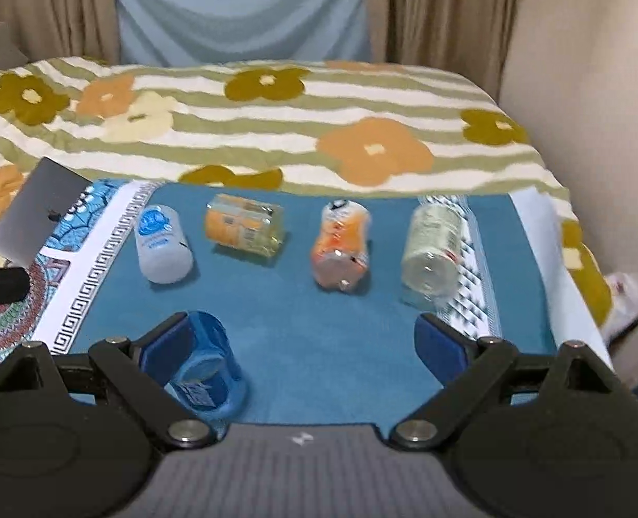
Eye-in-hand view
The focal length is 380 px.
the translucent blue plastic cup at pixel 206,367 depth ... 29.5 cm
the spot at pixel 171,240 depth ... 40.1 cm
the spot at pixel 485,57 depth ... 132.1 cm
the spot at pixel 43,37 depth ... 119.9 cm
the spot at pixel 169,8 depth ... 134.3 cm
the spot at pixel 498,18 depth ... 115.7 cm
